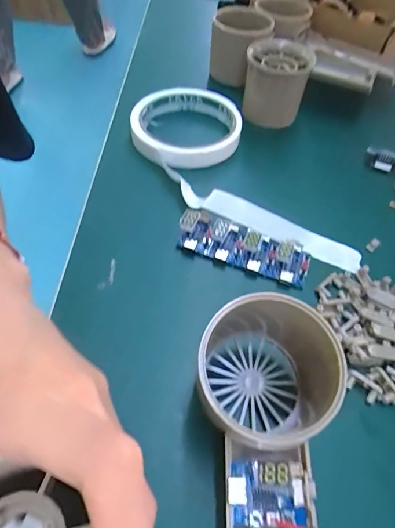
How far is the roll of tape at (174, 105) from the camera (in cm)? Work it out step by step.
Opposite edges: (130, 128), (242, 128)
True size ≈ 9.4 cm
Size in pixels = 242 - 130 = 112 px
Focal length ≈ 380 px
Distance = focal length × true size / size in pixels = 380 × 9.4 / 112 = 31.9 cm
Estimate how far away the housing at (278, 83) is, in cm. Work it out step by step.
Opposite edges: (278, 38), (278, 129)
True size ≈ 7.8 cm
Size in pixels = 129 - 38 = 91 px
Distance = focal length × true size / size in pixels = 380 × 7.8 / 91 = 32.6 cm
